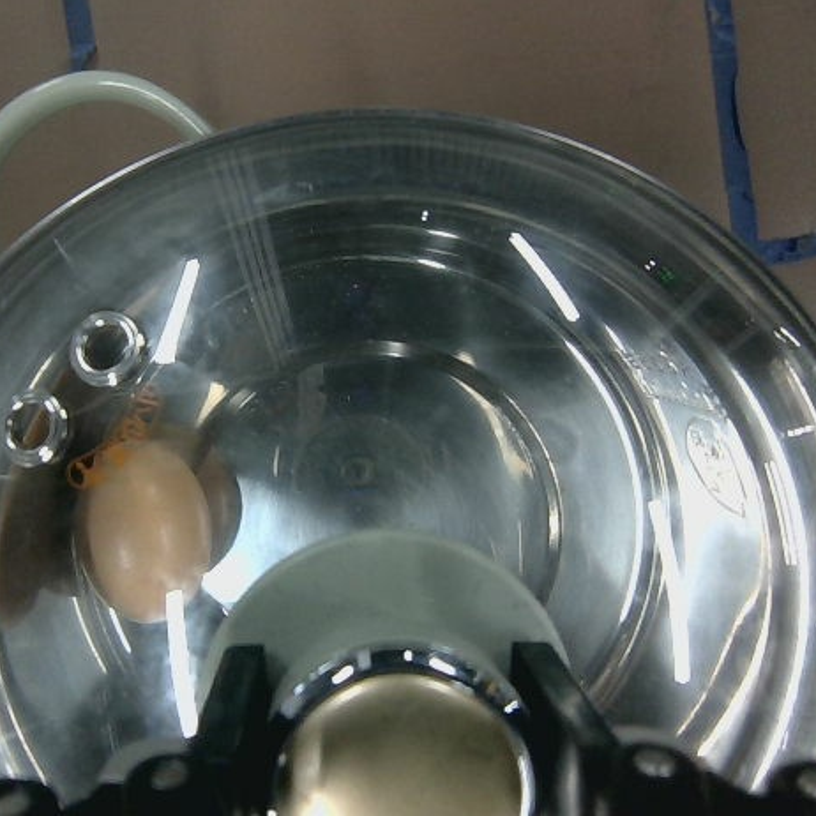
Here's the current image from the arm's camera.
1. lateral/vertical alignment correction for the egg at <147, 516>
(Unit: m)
0.067 to the left, 0.009 up
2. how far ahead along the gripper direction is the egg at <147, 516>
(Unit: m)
0.093
